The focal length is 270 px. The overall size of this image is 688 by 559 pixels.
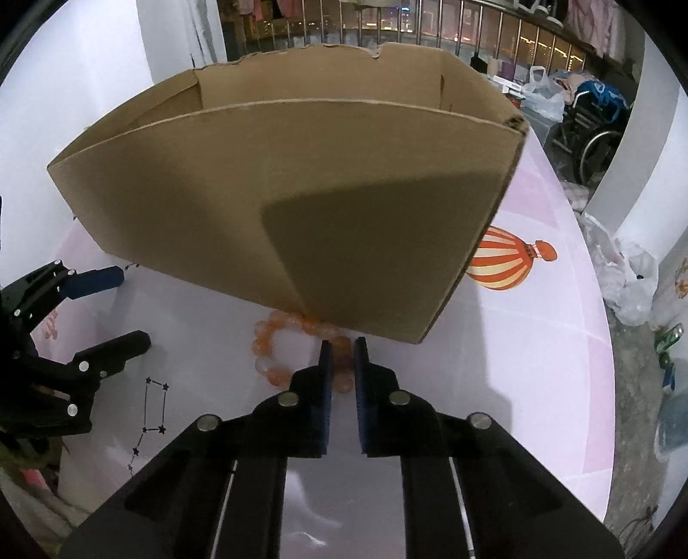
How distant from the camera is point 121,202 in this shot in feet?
0.307

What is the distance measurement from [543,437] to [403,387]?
0.093 meters

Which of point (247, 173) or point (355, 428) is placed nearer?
point (247, 173)

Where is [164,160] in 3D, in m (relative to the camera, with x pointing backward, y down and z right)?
(-0.065, -0.040, -0.057)

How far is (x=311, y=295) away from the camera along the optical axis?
11.6 cm

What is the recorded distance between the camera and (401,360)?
0.416 feet

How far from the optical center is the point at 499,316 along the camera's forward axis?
0.451 feet

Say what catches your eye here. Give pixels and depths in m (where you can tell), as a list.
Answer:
- box [280,194]: 0.069 m
- orange beaded bracelet [275,340]
- table [495,387]: 0.116 m

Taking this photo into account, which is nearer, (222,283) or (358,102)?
(358,102)

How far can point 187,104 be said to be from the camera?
8.73 inches

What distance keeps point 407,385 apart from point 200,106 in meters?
0.369

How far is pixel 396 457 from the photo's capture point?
0.101m

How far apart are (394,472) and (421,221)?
0.355ft

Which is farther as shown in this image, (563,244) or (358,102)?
(563,244)

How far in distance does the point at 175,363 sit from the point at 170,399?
0.021 metres

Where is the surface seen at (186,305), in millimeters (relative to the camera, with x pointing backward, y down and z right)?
(-148, 13, -98)

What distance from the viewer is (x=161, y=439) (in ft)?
0.332

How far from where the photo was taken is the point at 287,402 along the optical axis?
7.6 cm
